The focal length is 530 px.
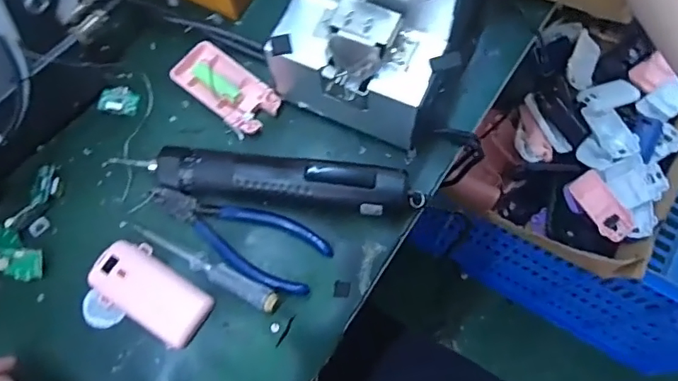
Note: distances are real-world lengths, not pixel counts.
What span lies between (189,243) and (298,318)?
0.345ft

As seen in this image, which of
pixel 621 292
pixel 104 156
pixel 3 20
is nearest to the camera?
pixel 3 20

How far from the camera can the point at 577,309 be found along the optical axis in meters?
0.99

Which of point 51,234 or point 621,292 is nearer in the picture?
point 51,234

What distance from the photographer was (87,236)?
0.43 metres

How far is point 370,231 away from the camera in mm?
425

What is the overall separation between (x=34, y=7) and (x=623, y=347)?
42.32 inches

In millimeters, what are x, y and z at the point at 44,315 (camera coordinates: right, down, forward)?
(-225, 95, 405)

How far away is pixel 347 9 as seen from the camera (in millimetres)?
374

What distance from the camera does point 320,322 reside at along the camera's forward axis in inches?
15.95

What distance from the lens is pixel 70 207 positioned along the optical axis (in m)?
0.43

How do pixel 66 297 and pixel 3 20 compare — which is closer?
pixel 3 20

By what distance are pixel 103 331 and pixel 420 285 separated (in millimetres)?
766

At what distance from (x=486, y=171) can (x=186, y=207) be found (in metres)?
0.47

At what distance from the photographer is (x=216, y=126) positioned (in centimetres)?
45.7

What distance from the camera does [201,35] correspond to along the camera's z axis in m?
0.48

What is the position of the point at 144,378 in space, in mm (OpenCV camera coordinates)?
(-144, 138, 391)

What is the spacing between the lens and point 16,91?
384mm

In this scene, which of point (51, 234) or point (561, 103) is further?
point (561, 103)

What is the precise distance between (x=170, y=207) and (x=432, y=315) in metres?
0.76

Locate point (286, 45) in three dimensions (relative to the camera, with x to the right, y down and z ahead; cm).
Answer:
(-3.8, -10.6, 39.0)

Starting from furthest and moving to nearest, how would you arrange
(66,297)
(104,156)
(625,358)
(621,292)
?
1. (625,358)
2. (621,292)
3. (104,156)
4. (66,297)

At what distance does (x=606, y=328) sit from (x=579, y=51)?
522 mm
